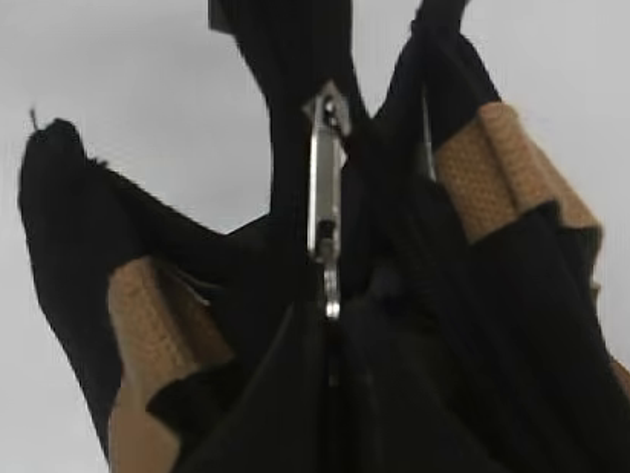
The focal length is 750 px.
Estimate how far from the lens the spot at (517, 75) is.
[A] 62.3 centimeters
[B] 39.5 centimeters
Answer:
B
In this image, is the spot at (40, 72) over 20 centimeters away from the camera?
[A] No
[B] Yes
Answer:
B
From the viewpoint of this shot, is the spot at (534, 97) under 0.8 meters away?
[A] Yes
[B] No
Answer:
A
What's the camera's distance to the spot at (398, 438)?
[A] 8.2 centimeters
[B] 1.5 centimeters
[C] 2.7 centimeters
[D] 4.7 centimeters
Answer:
A
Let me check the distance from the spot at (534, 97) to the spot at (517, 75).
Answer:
1.5 centimeters
